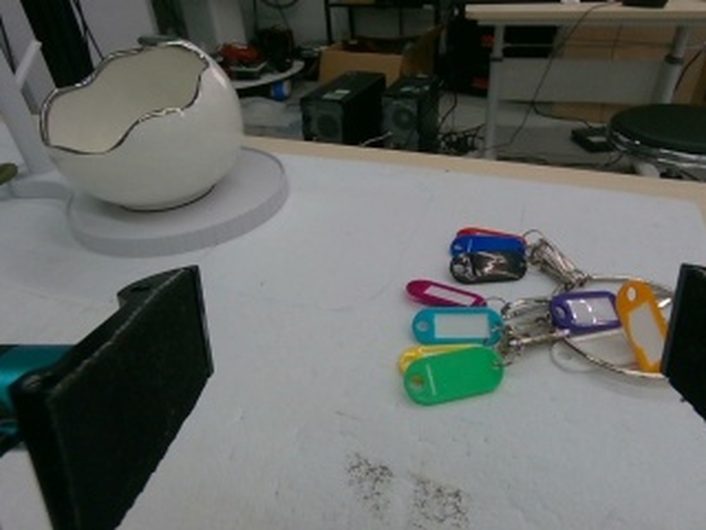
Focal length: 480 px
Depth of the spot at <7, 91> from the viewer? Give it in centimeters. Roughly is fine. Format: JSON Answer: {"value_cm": 40}
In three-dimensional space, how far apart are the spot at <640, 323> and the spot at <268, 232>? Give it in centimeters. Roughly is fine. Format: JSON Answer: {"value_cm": 24}
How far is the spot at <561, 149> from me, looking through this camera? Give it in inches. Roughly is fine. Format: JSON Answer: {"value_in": 80}
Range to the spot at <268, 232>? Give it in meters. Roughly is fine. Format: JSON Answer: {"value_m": 0.35}
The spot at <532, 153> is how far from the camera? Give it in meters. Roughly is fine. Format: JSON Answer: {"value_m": 2.02}
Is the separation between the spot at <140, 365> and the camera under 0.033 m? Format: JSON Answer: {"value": false}
